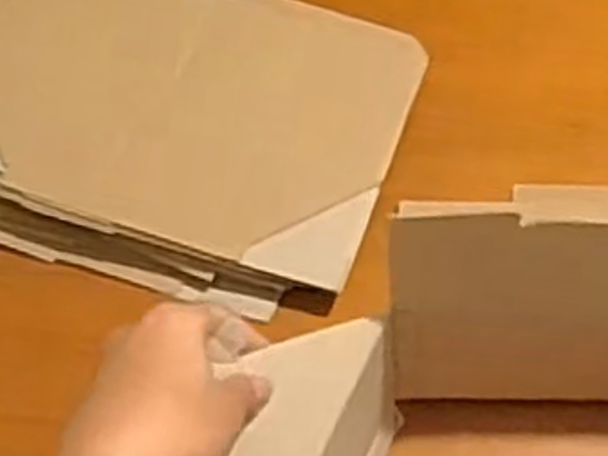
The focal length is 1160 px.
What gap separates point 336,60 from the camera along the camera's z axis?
73.4 cm

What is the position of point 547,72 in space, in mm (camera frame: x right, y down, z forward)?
(160, -103, 756)

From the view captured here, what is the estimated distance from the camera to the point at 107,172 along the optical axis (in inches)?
27.60

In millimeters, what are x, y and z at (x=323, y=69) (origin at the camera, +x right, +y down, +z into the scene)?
(13, -99, 733)

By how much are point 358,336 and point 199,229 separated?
174 millimetres

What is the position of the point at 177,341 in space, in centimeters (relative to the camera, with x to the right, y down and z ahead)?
(-4.6, 4.2, 43.7)

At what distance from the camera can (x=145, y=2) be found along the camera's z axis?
29.47 inches

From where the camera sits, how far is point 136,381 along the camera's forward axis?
0.417 meters

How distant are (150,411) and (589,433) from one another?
315 mm

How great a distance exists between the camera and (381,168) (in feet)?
2.308

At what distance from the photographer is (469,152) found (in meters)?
0.726

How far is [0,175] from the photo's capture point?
2.306ft

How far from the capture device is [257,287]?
0.683 metres

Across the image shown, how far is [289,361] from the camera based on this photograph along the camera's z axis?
0.511 m

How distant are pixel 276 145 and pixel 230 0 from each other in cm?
10.6

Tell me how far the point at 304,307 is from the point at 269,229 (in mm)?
50
